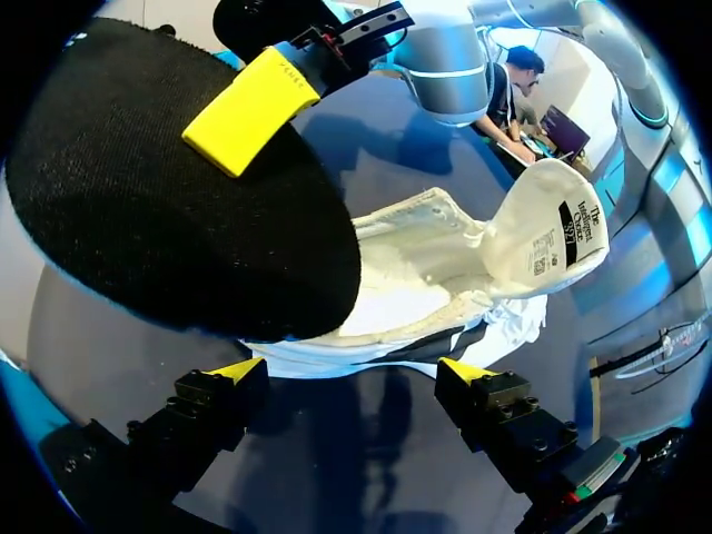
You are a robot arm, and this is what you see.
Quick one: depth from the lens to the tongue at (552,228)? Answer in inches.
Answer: 3.5 inches
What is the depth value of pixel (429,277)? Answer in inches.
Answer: 7.5 inches
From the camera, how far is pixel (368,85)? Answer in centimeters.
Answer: 55.7 centimeters
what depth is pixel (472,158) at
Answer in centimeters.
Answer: 39.4 centimeters
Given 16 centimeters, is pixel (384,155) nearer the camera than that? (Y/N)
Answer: N
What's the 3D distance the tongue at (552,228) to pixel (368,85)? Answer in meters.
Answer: 0.728 meters
